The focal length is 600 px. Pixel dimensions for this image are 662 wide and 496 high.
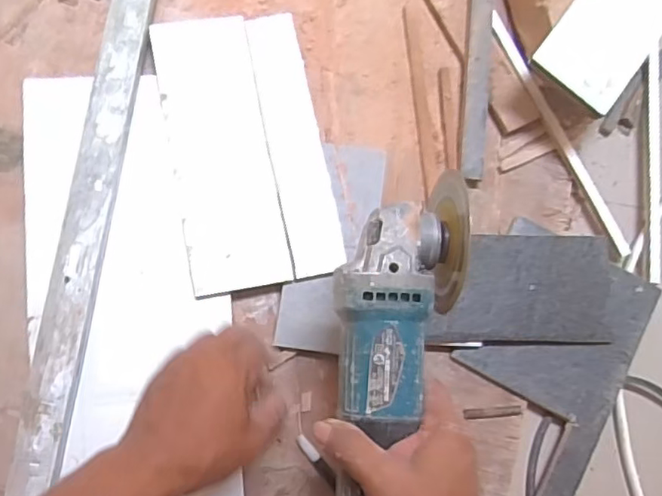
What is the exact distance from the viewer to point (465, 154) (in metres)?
0.568

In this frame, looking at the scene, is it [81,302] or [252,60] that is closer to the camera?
[81,302]

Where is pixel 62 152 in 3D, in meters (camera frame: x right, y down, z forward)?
(-0.227, -0.079, 0.500)

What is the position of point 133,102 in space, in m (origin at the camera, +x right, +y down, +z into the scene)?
(-0.173, -0.126, 0.525)

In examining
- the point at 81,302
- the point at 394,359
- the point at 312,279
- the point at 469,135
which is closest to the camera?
the point at 394,359

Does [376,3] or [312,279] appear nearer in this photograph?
[312,279]

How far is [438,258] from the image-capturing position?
416 mm

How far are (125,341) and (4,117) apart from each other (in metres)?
0.227

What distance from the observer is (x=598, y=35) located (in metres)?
0.549

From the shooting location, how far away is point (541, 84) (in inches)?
23.35

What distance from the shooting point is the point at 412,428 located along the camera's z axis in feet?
1.257

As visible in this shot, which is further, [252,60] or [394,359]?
[252,60]

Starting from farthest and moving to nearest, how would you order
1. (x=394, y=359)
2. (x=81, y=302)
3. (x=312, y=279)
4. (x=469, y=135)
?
(x=469, y=135) > (x=312, y=279) > (x=81, y=302) > (x=394, y=359)

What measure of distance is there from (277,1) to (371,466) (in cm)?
43.6

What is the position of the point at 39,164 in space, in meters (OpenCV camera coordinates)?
(-0.248, -0.070, 0.503)

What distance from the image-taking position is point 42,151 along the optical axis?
0.505 meters

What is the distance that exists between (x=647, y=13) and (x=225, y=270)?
43.8 cm

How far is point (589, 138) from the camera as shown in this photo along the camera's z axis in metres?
0.622

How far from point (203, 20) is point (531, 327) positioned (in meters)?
0.408

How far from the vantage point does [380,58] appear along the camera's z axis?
23.05 inches

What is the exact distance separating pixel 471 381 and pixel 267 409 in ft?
0.702

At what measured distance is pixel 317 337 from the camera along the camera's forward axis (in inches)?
20.16

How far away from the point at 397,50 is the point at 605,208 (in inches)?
9.70
